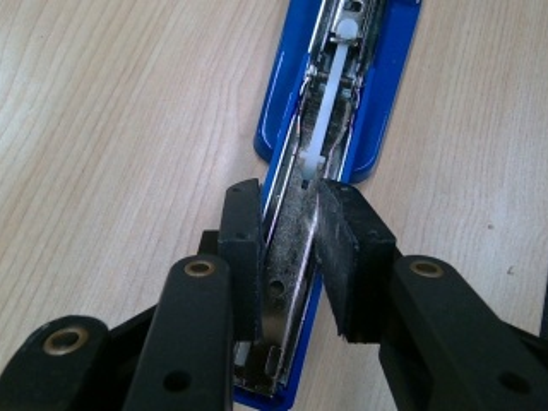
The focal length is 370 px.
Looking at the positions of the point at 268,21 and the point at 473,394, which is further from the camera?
the point at 268,21

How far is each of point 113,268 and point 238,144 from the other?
0.071m

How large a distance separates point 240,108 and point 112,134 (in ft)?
0.186

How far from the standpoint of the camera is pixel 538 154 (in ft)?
0.516

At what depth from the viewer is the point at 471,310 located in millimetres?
63

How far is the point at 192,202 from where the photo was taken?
14.9 cm

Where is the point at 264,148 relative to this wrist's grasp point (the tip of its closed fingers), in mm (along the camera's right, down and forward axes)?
(-7, -25, 34)

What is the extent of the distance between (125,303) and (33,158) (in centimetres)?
7.6

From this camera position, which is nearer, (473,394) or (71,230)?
(473,394)

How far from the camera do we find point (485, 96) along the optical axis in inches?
6.47

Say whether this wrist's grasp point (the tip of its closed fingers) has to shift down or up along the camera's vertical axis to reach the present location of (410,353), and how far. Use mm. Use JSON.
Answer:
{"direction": "down", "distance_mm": 25}

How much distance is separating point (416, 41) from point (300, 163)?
108 millimetres

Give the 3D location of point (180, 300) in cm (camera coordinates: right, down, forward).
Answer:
(-1.6, 1.7, 6.4)

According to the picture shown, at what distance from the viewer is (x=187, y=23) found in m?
0.173

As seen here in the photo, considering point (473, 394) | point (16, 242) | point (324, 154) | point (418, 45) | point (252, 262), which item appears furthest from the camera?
point (418, 45)

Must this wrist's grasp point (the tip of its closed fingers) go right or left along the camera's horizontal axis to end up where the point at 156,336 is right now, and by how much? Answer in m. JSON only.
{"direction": "left", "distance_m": 0.021}

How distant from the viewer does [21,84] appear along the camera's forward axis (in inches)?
6.42

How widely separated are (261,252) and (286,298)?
16 millimetres

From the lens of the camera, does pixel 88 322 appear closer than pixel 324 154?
Yes

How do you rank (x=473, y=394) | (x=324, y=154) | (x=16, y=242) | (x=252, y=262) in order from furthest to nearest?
(x=16, y=242) → (x=324, y=154) → (x=252, y=262) → (x=473, y=394)

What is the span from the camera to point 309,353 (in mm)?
133

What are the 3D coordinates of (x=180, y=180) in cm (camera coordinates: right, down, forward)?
(-3.9, -1.0, 15.1)

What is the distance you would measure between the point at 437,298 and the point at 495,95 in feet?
0.443

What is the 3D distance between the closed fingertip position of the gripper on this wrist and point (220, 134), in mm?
62

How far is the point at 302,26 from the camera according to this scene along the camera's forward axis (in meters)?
0.159

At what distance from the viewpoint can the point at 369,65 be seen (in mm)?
136

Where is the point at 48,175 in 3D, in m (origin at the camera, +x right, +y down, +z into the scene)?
(-0.095, -0.013, 0.151)
